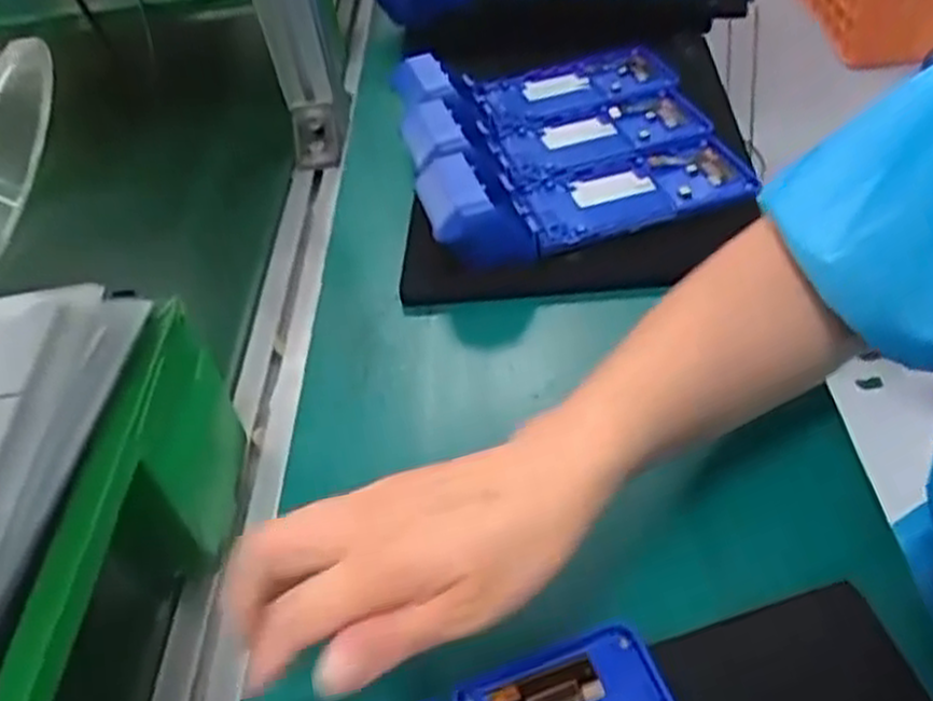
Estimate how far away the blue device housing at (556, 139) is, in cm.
60.9
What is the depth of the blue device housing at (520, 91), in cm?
66.4
